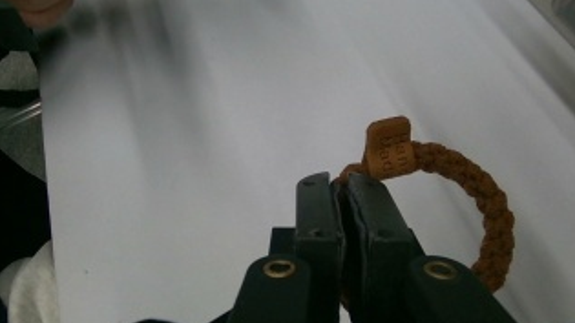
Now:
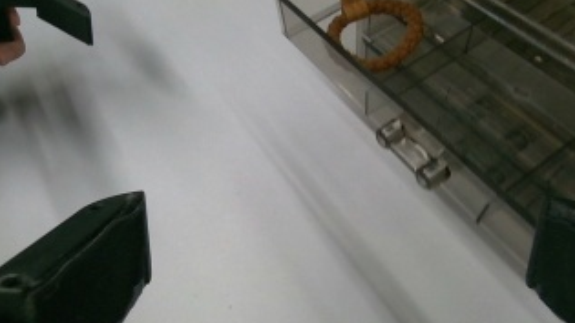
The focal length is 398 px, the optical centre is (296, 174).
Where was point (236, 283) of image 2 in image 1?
hidden
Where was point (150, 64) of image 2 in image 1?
out of view
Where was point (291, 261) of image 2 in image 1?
hidden
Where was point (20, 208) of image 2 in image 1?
[104, 142]
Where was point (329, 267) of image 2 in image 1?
hidden
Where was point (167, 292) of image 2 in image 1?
hidden
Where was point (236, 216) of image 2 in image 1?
hidden
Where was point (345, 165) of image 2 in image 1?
[517, 144]
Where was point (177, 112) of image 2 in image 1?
[288, 42]
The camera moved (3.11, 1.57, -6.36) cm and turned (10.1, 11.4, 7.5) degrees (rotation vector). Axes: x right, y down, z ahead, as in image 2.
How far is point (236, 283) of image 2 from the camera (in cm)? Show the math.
Match in image 1: hidden, so can't triangulate
Estimated depth ≈ 23.2 cm
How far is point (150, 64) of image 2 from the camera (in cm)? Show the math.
Match in image 1: out of view, so can't triangulate
Estimated depth ≈ 34.1 cm
